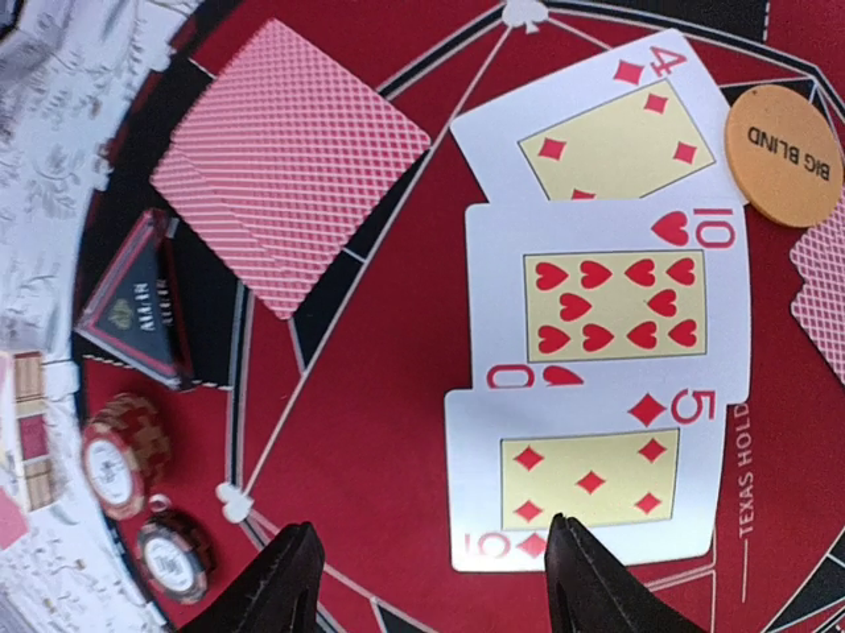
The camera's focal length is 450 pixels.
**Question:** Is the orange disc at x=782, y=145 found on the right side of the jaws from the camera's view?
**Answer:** yep

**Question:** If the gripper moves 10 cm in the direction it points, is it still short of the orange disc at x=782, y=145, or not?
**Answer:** nope

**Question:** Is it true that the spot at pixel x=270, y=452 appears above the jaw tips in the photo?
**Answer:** Yep.

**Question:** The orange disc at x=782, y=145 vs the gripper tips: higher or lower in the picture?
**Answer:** In the picture, the orange disc at x=782, y=145 appears higher than the gripper tips.

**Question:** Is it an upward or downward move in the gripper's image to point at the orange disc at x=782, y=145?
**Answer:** To aim directly at the orange disc at x=782, y=145, the end effector must shift, in its own camera frame, up.

